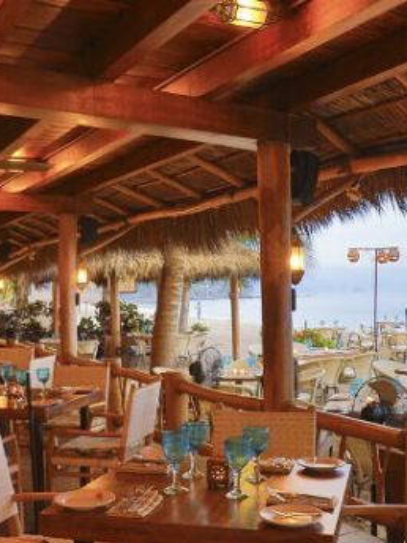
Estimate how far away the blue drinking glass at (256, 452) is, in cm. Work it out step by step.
Edges: (255, 425), (255, 483)
Physical size ≈ 20.8 cm
Size in the image = 483 − 425 = 58 px
Focal length ≈ 730 px
Depth = focal length × physical size / size in the image = 730 × 20.8 / 58 = 261.8 cm
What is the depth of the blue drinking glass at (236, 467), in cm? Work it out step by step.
Edges: (236, 436), (239, 500)
Physical size ≈ 22.2 cm
Size in the image = √((239 − 236)² + (500 − 436)²) = 64 px
Depth = focal length × physical size / size in the image = 730 × 22.2 / 64 = 253.2 cm
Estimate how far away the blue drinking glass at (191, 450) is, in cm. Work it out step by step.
Edges: (191, 420), (191, 479)
Physical size ≈ 21.3 cm
Size in the image = 479 − 420 = 59 px
Depth = focal length × physical size / size in the image = 730 × 21.3 / 59 = 263.5 cm
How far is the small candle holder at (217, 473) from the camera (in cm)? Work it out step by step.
Edges: (217, 456), (217, 491)
Physical size ≈ 12.3 cm
Size in the image = 491 − 456 = 35 px
Depth = focal length × physical size / size in the image = 730 × 12.3 / 35 = 256.5 cm
